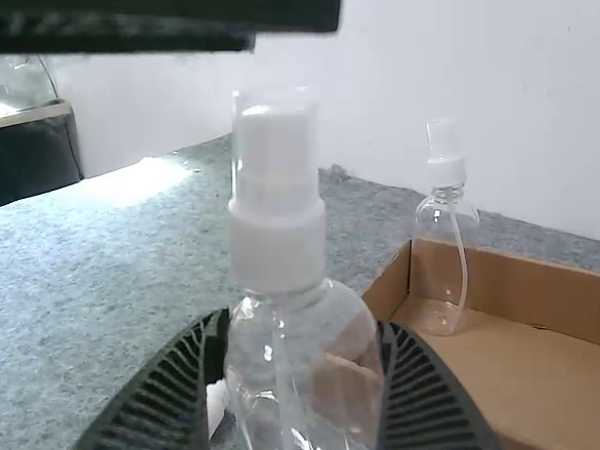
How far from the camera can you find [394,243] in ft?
1.417

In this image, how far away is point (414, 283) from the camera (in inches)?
13.39

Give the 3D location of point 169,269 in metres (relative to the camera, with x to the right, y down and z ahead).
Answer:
(-0.115, 0.039, 0.412)

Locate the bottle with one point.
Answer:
[299,380]

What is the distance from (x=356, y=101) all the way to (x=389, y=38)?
8.1 cm

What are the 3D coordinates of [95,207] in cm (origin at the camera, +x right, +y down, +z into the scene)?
(-23.4, -2.0, 53.9)

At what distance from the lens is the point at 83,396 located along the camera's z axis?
0.288 m

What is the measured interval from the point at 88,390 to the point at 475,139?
39.4 centimetres

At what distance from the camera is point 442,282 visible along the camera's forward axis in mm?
326

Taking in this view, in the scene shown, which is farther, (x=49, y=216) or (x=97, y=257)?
(x=49, y=216)

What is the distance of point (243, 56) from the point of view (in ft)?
2.140

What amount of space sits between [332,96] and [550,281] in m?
0.353

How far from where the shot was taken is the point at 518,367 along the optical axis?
0.925 feet

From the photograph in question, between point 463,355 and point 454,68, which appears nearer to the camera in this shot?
point 463,355

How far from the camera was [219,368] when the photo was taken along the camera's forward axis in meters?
0.113

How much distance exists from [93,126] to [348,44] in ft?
2.567

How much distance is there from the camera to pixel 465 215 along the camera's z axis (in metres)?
0.297

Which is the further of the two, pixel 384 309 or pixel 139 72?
pixel 139 72
